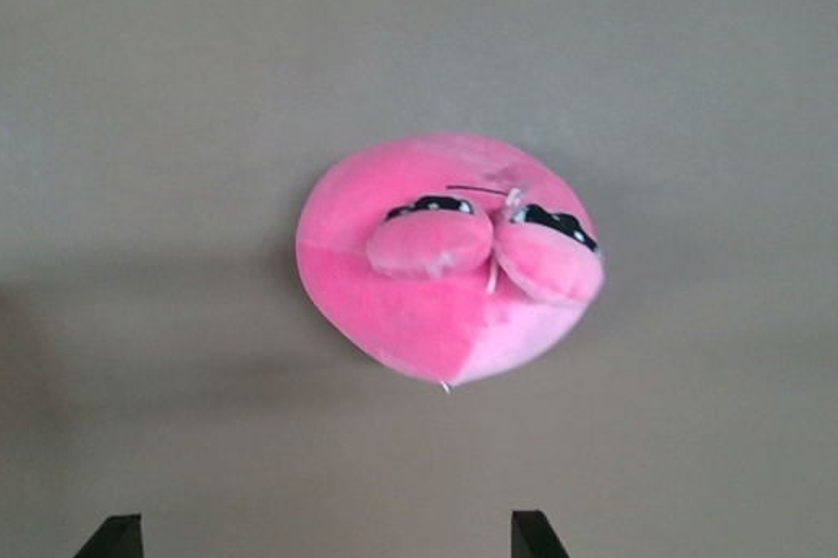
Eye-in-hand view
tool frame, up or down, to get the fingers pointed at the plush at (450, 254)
It's up in the gripper's frame.

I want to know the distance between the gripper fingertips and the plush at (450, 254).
14.3 centimetres, roughly.

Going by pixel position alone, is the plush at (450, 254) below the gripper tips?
No.

